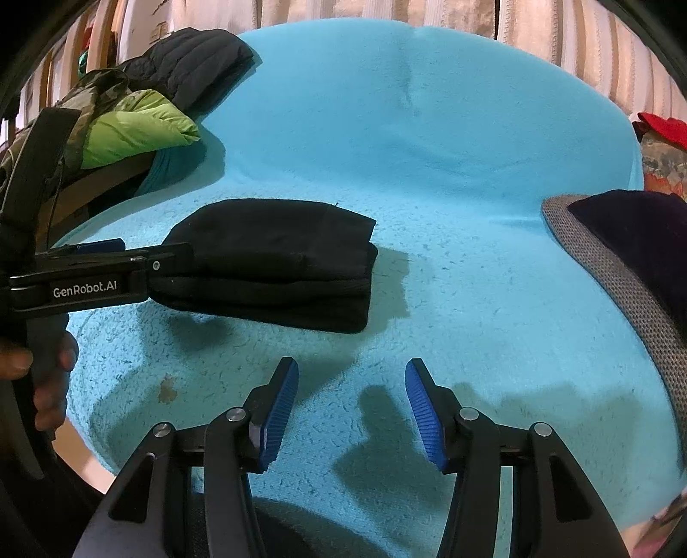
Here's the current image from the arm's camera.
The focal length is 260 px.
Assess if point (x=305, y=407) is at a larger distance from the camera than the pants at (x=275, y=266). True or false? false
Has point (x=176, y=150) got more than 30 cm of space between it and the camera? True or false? true
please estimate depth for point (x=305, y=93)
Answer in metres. around 0.483 m
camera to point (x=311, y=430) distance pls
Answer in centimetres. around 14.0 cm
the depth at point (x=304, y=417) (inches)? around 5.8 in
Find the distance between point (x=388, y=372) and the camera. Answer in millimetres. around 180 mm
